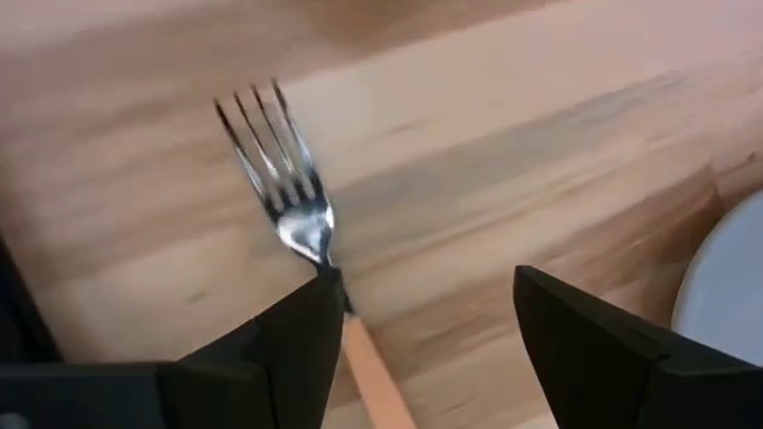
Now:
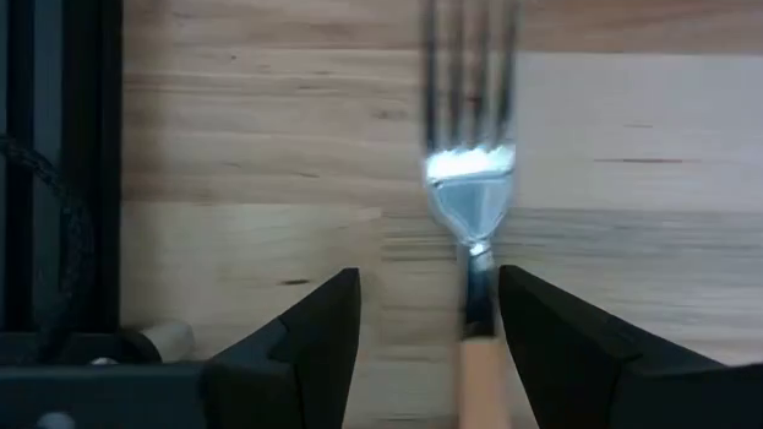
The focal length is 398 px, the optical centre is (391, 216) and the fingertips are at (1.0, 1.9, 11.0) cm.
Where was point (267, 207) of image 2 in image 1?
[150, 256]
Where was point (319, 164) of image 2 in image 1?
[174, 212]
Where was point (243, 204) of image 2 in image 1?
[131, 260]
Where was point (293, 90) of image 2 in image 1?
[130, 163]
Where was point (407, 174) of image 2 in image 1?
[243, 197]
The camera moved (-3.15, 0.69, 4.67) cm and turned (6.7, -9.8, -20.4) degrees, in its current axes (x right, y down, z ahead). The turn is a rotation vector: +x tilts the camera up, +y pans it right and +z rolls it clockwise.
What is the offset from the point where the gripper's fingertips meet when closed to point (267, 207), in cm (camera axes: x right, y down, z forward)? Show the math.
Match in image 1: (150, 256)
Lens distortion: small
Corrected for the turn = (150, 256) rotated by (-6.7, 9.8, 20.4) degrees = (226, 228)
Shift in x = 226 - 267 = -41 px
Pixels from centre = 226 - 391 = -165 px
Depth = (focal length * move right - pixels from centre * move ahead) / shift = (398 * (-3.15) - (-165) * 4.67) / (-41) = (-1253.7 - (-770.55)) / (-41) = -483.15 / (-41) = 11.8 cm
Right of the camera = (x - centre x) * depth / focal length = (267 - 391) * 11.8 / 398 = -3.7 cm
Down from the camera = (y - centre y) * depth / focal length = (207 - 216) * 11.8 / 398 = -0.3 cm
From the fingertips = (right, down, depth) - fingertips = (-3.7, -0.3, 11.8) - (1.0, 1.9, 11.0) = (-4.7, -2.2, 0.8) cm
If I closed now, would that point be between the fingertips? no
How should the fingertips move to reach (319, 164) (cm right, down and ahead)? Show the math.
Match in image 1: (174, 212)
Lens distortion: small
Corrected for the turn = (174, 212) rotated by (-6.7, 9.8, 20.4) degrees = (261, 198)
Shift in x = 261 - 319 = -58 px
Pixels from centre = 261 - 391 = -130 px
Depth = (focal length * move right - pixels from centre * move ahead) / shift = (398 * (-3.15) - (-130) * 4.67) / (-58) = (-1253.7 - (-607.1)) / (-58) = -646.6 / (-58) = 11.1 cm
Right of the camera = (x - centre x) * depth / focal length = (319 - 391) * 11.1 / 398 = -2.0 cm
Down from the camera = (y - centre y) * depth / focal length = (164 - 216) * 11.1 / 398 = -1.5 cm
From the fingertips = (right, down, depth) - fingertips = (-2.0, -1.5, 11.1) - (1.0, 1.9, 11.0) = (-3.0, -3.4, 0.1) cm
If I closed now, would that point be between the fingertips? no
